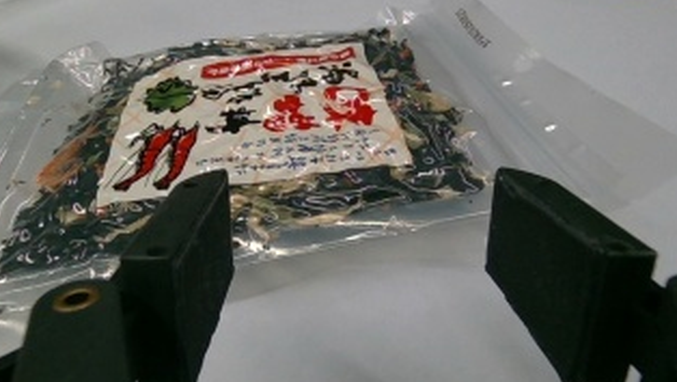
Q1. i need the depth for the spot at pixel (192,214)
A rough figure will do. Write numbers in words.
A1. eighty millimetres

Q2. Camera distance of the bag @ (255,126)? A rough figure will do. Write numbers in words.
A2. one hundred ninety-four millimetres

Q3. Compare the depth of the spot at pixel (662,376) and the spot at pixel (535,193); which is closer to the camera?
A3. the spot at pixel (662,376)

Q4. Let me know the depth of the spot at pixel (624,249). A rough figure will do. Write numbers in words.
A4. seventy millimetres

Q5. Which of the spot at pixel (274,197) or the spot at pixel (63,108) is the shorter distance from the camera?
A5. the spot at pixel (274,197)

